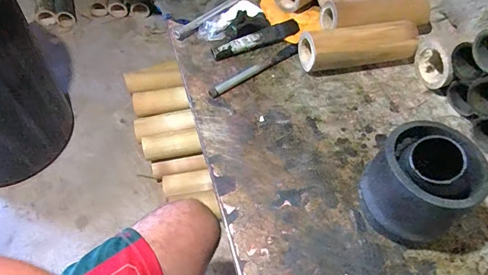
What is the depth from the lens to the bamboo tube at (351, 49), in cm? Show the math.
Edge pixels: (297, 53), (417, 39)
Physical size across the line of sight ≈ 18.9 cm
Size in the image = √((417 - 297)² + (53 - 39)²) = 121 px
Focal length ≈ 360 px
Depth = focal length · physical size / size in the image = 360 · 18.9 / 121 = 56.2 cm
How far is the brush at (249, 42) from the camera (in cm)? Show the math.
Edge pixels: (212, 55), (298, 25)
Physical size across the line of sight ≈ 15.1 cm
Size in the image = √((298 - 212)² + (55 - 25)²) = 91 px
Depth = focal length · physical size / size in the image = 360 · 15.1 / 91 = 59.7 cm
